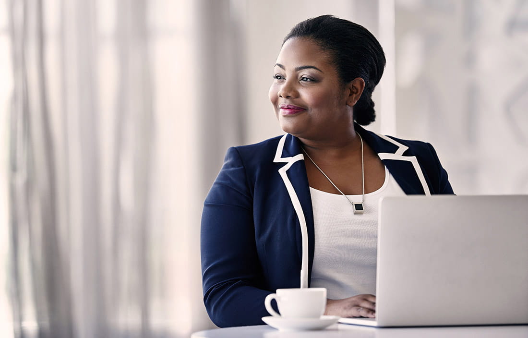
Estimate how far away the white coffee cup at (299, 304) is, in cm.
365.0
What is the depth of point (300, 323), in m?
3.64
